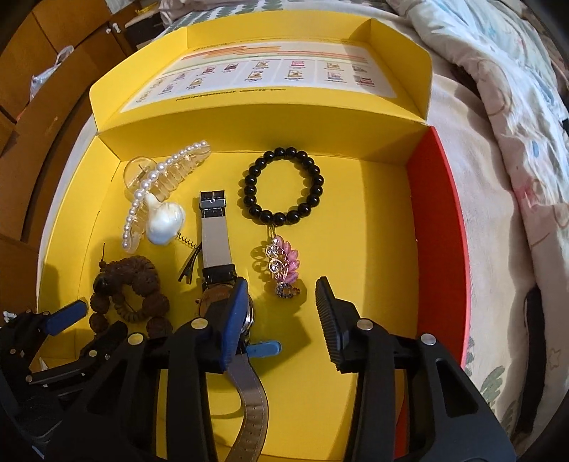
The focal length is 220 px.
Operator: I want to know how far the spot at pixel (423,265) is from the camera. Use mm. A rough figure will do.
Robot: 130 millimetres
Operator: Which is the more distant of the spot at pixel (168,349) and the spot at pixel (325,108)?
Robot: the spot at pixel (325,108)
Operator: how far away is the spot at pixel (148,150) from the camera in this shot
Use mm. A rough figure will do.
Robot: 192 millimetres
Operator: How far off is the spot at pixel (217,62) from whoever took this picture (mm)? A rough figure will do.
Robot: 200 millimetres
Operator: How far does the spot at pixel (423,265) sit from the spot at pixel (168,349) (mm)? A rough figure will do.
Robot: 156 millimetres
